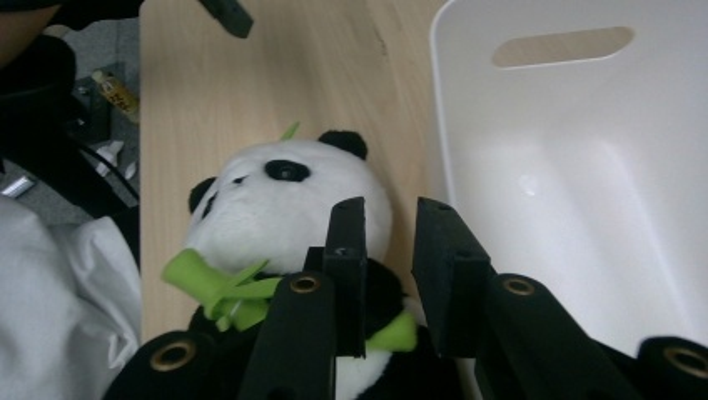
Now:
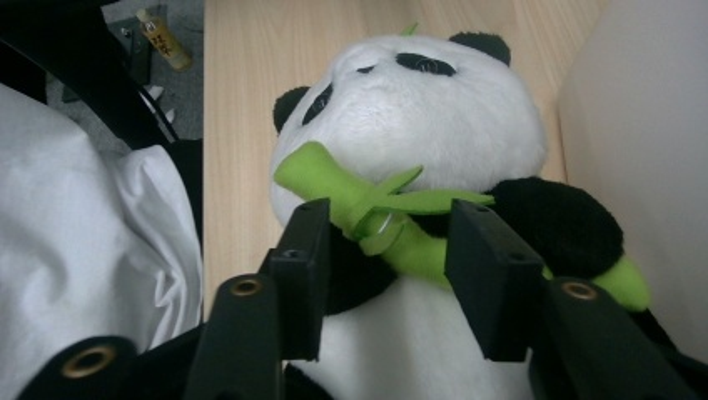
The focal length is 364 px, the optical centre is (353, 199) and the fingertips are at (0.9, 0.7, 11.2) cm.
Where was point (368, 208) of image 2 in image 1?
[219, 298]
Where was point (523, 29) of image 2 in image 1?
[402, 106]
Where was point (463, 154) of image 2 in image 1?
[305, 242]
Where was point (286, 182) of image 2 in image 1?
[169, 280]
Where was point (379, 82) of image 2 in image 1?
[242, 195]
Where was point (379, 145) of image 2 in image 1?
[242, 243]
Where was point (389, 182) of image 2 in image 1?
[240, 276]
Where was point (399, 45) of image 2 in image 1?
[270, 155]
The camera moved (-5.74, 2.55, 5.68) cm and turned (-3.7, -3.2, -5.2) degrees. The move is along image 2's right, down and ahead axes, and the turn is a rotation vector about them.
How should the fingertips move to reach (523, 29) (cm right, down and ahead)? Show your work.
Match in image 1: (402, 106)
Lens distortion: small
Without the rotation = (402, 106) rotated by (3.7, 3.2, 5.2) degrees = (434, 85)
Shift in x = 434 - 523 = -89 px
Pixels from centre = 434 - 353 = 81 px
Depth = (focal length * move right - pixels from centre * move ahead) / shift = (364 * (-5.74) - 81 * 5.68) / (-89) = (-2089.36 - 460.08) / (-89) = -2549.44 / (-89) = 28.6 cm
Right of the camera ≈ 13.5 cm
Down from the camera ≈ -13.6 cm
Offset = (right, down, depth) - fingertips = (13.5, -13.6, 28.6) - (0.9, 0.7, 11.2) = (12.6, -14.3, 17.4) cm
Is that point where the fingertips would close? no
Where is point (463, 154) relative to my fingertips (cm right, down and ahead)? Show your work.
Match in image 1: (305, 242)
Lens distortion: small
Without the rotation = (305, 242) rotated by (3.7, 3.2, 5.2) degrees = (323, 215)
Shift in x = 323 - 463 = -140 px
Pixels from centre = 323 - 353 = -30 px
Depth = (focal length * move right - pixels from centre * move ahead) / shift = (364 * (-5.74) - (-30) * 5.68) / (-140) = (-2089.36 - (-170.4)) / (-140) = -1918.96 / (-140) = 13.7 cm
Right of the camera = (x - centre x) * depth / focal length = (463 - 353) * 13.7 / 364 = 4.1 cm
Down from the camera = (y - centre y) * depth / focal length = (154 - 199) * 13.7 / 364 = -1.7 cm
Offset = (right, down, depth) - fingertips = (4.1, -1.7, 13.7) - (0.9, 0.7, 11.2) = (3.2, -2.4, 2.5) cm
Is that point where the fingertips would close? no
